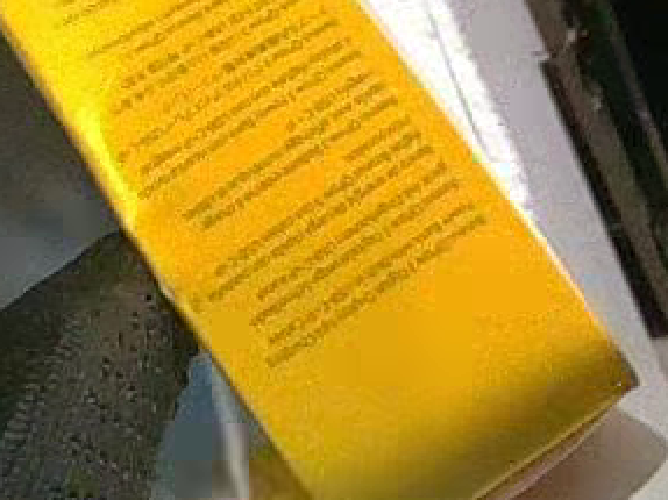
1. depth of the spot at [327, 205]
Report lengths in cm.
Around 10.7 centimeters.
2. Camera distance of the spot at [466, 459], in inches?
Around 3.8 inches.
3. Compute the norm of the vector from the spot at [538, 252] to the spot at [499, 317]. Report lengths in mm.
Around 11 millimeters.
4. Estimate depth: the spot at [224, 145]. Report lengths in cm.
Around 10.2 centimeters.
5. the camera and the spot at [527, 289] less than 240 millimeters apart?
Yep.
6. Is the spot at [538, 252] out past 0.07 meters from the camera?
Yep.
